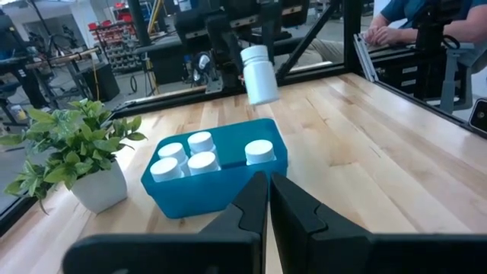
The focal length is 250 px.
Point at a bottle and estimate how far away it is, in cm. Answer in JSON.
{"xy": [259, 148], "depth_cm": 31.0}
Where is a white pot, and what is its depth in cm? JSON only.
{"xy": [99, 189], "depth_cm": 35.4}
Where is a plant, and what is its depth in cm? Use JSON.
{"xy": [74, 132], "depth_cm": 30.9}
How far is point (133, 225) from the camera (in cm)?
34.0
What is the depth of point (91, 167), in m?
0.327
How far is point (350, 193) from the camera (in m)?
0.315
